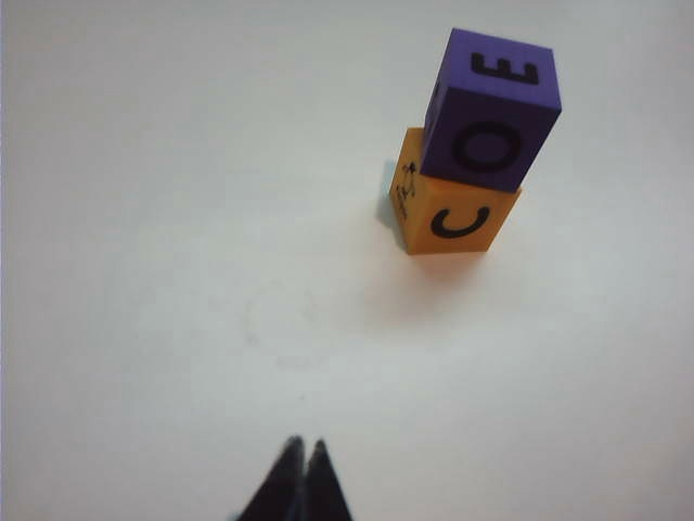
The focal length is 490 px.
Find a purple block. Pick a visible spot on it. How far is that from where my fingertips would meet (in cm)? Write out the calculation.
Where the fingertips would meet: at (308, 459), depth ≈ 9.5 cm
Purple block: at (495, 105), depth ≈ 21.4 cm
Forward = object depth - fingertip depth = 21.4 - 9.5 = 11.9 cm
Right of the fingertips ≈ 6.9 cm
Down from the fingertips ≈ -10.6 cm
Straight-line distance = sqrt(forward^2 + right^2 + down^2) = sqrt(11.9^2 + 6.9^2 + (-10.6)^2) = 17.4 cm
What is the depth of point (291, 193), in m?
0.300
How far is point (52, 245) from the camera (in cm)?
25.4
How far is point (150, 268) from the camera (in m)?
0.254
